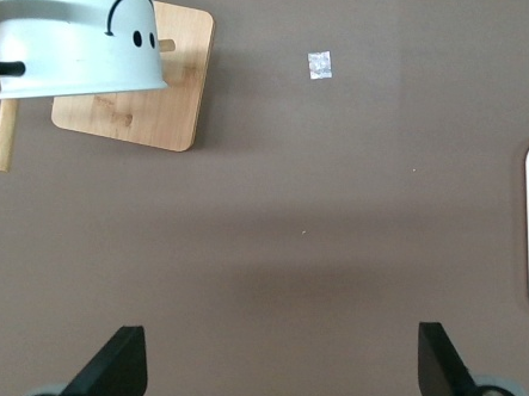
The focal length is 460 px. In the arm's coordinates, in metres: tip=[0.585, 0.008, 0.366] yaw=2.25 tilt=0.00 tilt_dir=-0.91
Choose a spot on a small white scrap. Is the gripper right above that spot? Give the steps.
Small white scrap: pixel (318, 67)
Spot straight below the gripper: (307, 185)
Gap right in the image ≈ 0.014 m
Gap up in the image ≈ 0.135 m
Image right, in the arm's axes = (cos(yaw), sin(yaw)) = (cos(2.25), sin(2.25)) = (-0.628, 0.778)
Image up, in the arm's axes = (-sin(yaw), cos(yaw)) = (-0.778, -0.628)
Move = gap right × image right + gap up × image up = 0.014 × (-0.628, 0.778) + 0.135 × (-0.778, -0.628) = (-0.114, -0.074) m
New position = tip + move = (0.585, 0.008) + (-0.114, -0.074) = (0.471, -0.066) m
Length of the move = √((-0.114)² + (-0.074)²) = 0.136 m
Lined up (within 0.02 m)? 0.136 ≥ 0.02, so no
